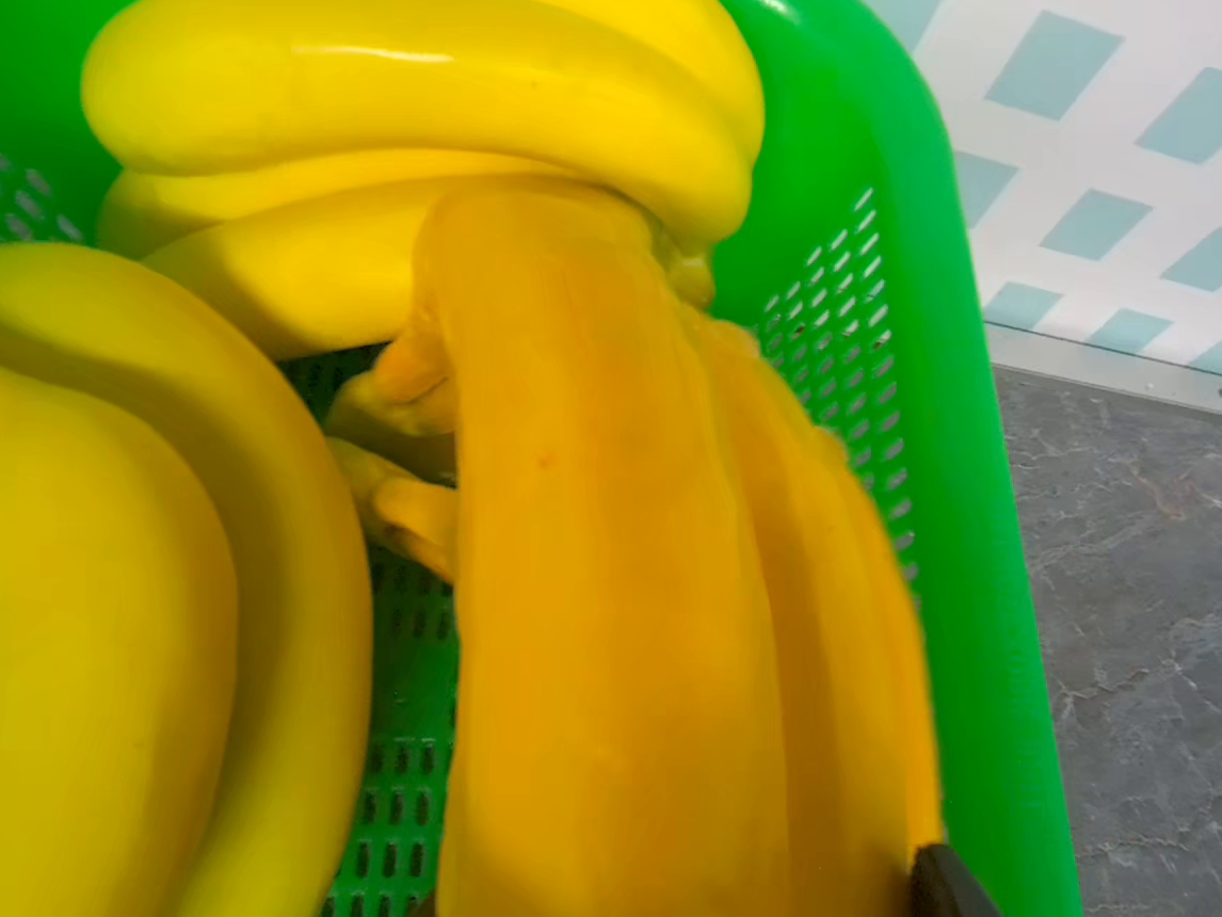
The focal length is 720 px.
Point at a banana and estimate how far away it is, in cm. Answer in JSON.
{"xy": [242, 71], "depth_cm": 14.6}
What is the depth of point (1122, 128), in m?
0.259
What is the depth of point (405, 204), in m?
0.163
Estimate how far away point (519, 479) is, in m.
0.079
